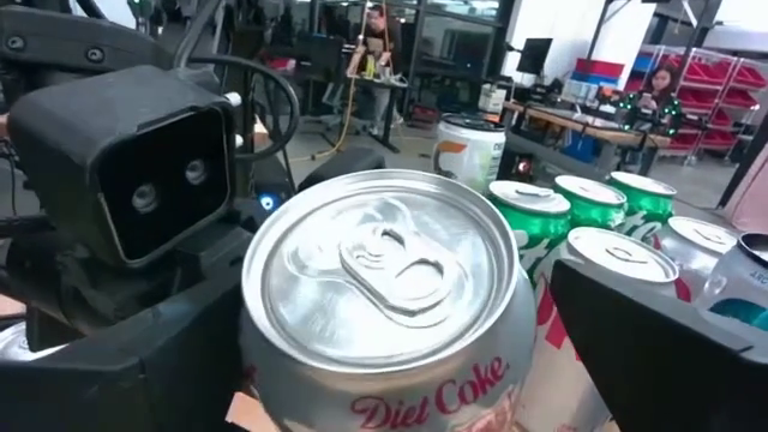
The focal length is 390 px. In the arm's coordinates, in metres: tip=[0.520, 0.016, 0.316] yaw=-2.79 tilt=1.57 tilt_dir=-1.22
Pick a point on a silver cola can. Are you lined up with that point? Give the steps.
Silver cola can: at (388, 335)
Spot straight below the gripper: (418, 278)
Gap right in the image ≈ -0.010 m
Gap up in the image ≈ -0.035 m
Image right, in the arm's axes = (cos(yaw), sin(yaw)) = (cos(-2.79), sin(-2.79)) = (-0.939, -0.344)
Image up, in the arm's axes = (-sin(yaw), cos(yaw)) = (0.344, -0.939)
Move = gap right × image right + gap up × image up = -0.010 × (-0.939, -0.344) + (-0.035) × (0.344, -0.939) = (-0.003, 0.036) m
New position = tip + move = (0.520, 0.016) + (-0.003, 0.036) = (0.517, 0.052) m
Length of the move = √((-0.003)² + 0.036²) = 0.036 m
Lined up (within 0.02 m)? 0.036 ≥ 0.02, so no
